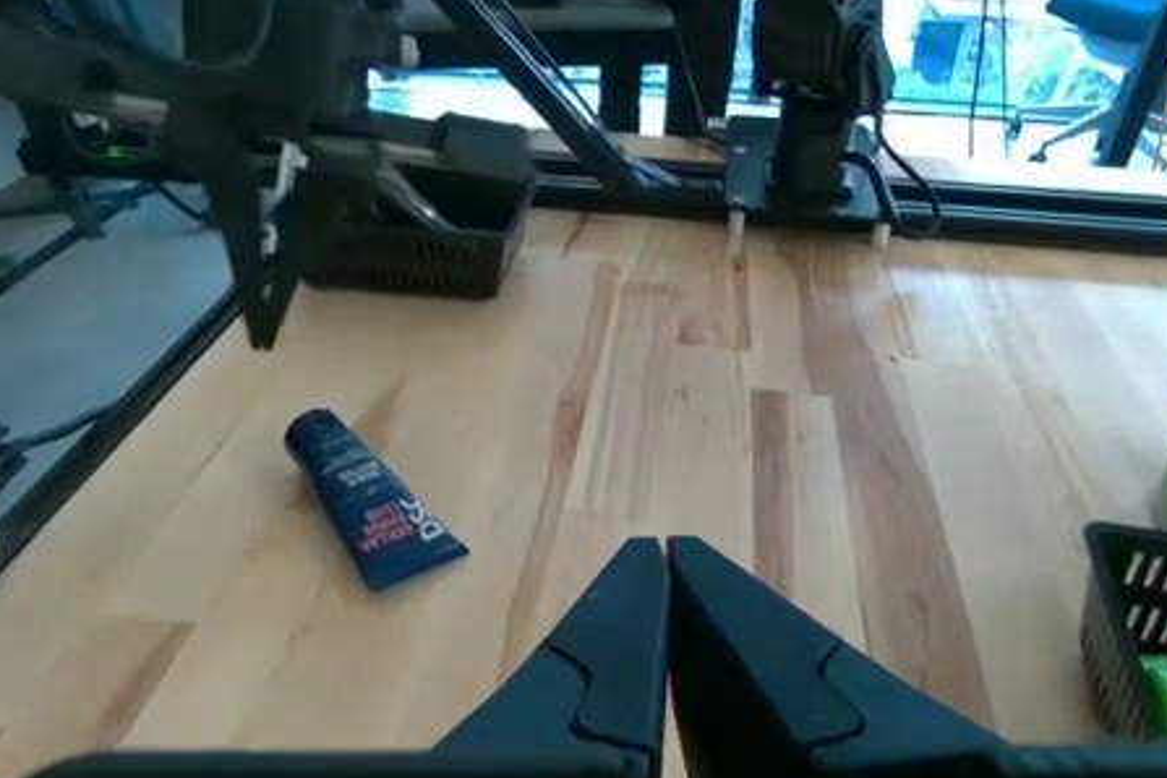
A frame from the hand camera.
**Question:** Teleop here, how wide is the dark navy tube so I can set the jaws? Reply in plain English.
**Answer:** A grasp on the dark navy tube requires a jaw opening of about 3.4cm.

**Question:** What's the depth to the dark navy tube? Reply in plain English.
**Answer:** Seen from the camera, the dark navy tube lies at a depth of 35.8cm.

